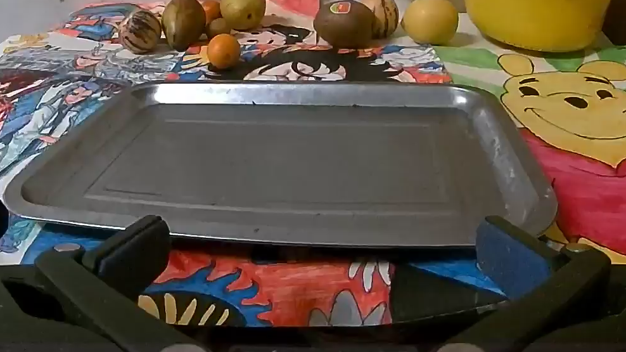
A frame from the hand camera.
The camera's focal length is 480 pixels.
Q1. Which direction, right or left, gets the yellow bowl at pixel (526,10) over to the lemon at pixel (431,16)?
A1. Left.

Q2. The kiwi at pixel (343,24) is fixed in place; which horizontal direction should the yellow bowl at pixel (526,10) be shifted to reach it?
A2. Left.

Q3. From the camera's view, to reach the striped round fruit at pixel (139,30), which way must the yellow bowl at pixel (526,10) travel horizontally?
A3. Left.

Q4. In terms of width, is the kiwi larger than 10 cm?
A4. No.

